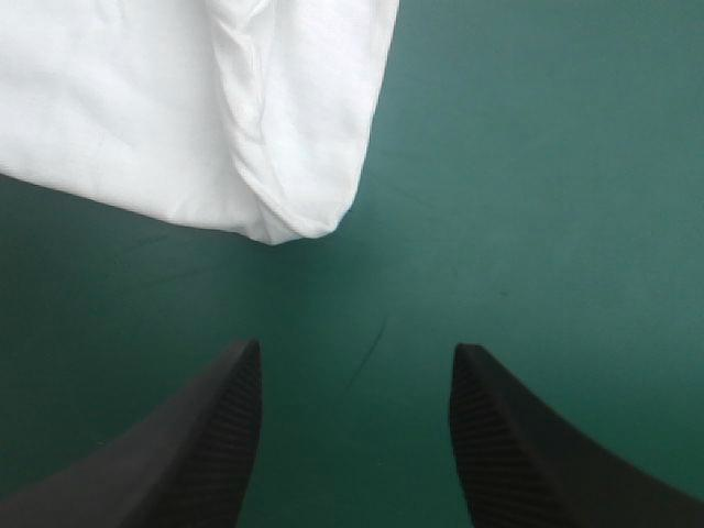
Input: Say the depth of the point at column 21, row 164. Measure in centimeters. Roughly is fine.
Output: 22cm.
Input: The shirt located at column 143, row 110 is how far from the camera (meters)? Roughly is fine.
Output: 0.22m.
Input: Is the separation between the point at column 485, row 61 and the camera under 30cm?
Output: Yes.
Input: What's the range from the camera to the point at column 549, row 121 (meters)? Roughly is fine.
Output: 0.25m.
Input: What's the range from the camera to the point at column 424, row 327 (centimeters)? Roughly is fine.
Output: 25cm.
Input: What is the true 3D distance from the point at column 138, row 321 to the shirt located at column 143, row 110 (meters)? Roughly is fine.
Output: 0.09m.
